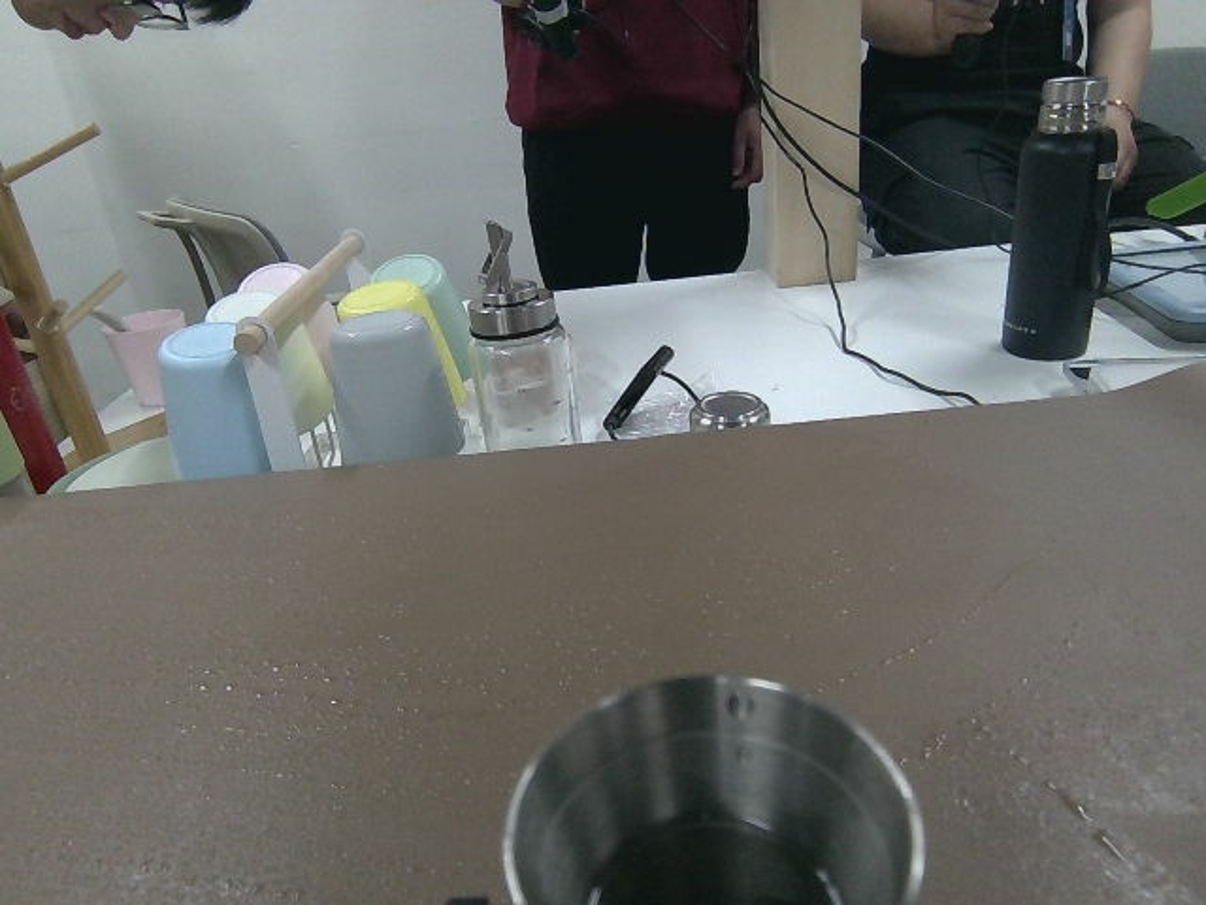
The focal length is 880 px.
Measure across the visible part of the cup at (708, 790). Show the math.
Physical span ~ 4.8 cm
Endpoints: (515, 790), (911, 790)
Apparent span = 911 - 515 = 396 px
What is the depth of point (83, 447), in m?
0.689
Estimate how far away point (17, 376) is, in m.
0.581
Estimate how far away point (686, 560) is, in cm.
35.6
